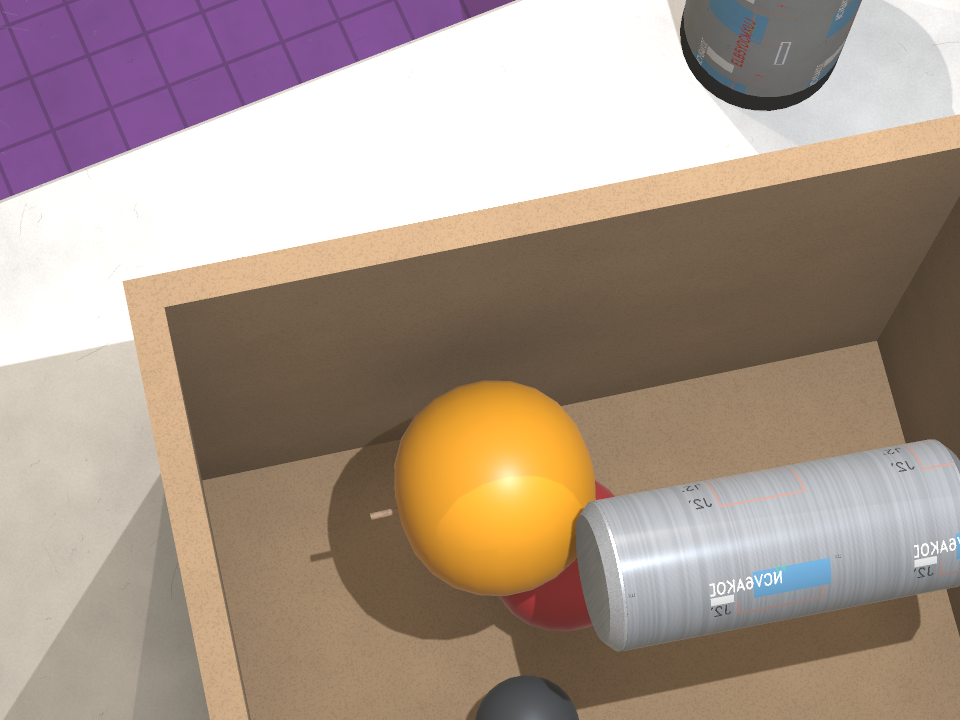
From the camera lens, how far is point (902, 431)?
3.690ft

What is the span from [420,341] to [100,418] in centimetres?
17.9

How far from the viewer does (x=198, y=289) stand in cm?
90.3

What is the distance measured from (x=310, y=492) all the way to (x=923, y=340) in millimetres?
246

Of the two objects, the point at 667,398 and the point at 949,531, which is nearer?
the point at 949,531

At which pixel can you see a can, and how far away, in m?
(770, 544), 0.961 m

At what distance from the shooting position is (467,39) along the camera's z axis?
117.2 centimetres

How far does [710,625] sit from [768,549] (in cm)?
3.4

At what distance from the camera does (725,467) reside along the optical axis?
1118 millimetres

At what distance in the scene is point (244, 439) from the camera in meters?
1.066

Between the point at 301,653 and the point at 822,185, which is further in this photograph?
the point at 301,653

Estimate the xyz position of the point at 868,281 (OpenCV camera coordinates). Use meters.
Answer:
(0.146, -0.029, 1.053)

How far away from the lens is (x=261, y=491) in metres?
1.107

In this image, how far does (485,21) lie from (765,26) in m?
0.138

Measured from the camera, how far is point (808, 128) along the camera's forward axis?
1.166m

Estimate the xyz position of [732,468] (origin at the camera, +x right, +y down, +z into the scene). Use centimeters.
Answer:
(10.0, 4.3, 111.8)

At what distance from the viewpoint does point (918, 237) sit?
3.325 feet

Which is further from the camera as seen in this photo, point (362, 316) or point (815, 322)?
point (815, 322)
